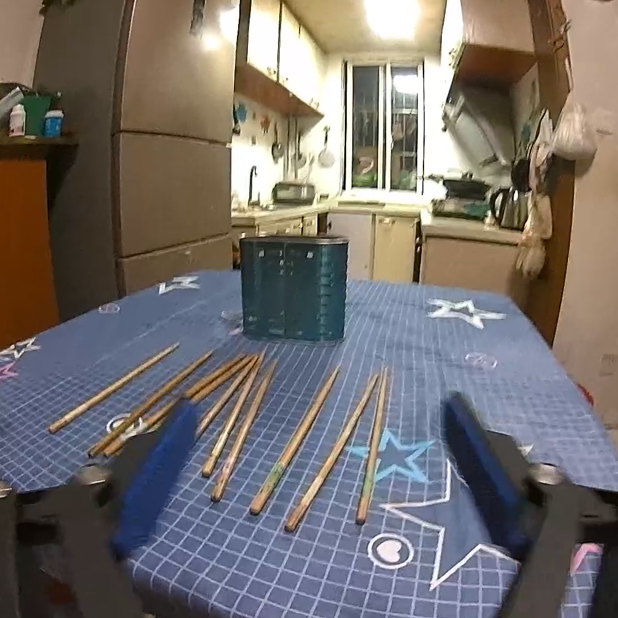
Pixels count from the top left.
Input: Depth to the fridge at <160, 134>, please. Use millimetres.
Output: 977 mm.
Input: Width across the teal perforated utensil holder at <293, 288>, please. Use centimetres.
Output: I'd say 14 cm.
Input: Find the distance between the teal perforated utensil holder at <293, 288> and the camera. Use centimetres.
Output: Its depth is about 50 cm.
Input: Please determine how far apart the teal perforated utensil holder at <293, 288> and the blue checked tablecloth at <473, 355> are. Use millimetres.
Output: The distance is about 255 mm.
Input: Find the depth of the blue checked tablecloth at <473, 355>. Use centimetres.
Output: Around 47 cm.
